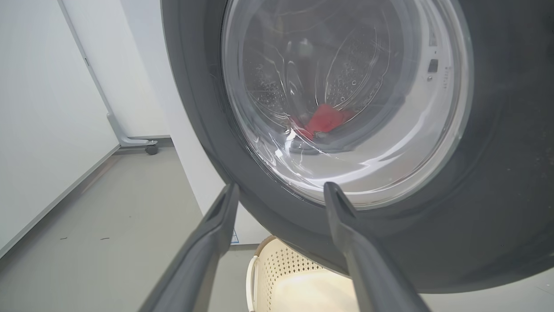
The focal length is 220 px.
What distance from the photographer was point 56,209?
0.79m

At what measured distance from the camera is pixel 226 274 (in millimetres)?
527

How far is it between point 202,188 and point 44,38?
3.058 ft

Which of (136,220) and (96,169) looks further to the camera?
(96,169)

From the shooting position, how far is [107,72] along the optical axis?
94.4cm

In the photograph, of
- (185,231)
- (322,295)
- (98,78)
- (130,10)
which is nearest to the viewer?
(130,10)

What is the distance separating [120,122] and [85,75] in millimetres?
250

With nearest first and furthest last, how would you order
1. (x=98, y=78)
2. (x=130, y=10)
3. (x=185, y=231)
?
1. (x=130, y=10)
2. (x=185, y=231)
3. (x=98, y=78)

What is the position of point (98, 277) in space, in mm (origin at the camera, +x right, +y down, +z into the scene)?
(-466, 317, 553)

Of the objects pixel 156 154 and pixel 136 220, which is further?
pixel 156 154

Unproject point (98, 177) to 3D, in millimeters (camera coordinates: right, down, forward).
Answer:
(-778, 95, 930)

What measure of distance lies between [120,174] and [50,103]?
36.4cm

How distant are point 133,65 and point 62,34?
0.28 metres

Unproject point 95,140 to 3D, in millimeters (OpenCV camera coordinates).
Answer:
(-836, -72, 983)

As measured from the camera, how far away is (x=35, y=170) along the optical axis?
0.72m

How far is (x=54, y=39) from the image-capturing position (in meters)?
0.79

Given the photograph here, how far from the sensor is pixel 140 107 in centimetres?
104.4

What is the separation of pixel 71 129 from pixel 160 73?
2.850 ft

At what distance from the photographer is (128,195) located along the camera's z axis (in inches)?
32.10

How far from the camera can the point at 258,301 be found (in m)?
0.39

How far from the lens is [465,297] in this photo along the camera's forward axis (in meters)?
0.43

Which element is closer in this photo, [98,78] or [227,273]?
[227,273]

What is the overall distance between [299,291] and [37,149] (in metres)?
0.98
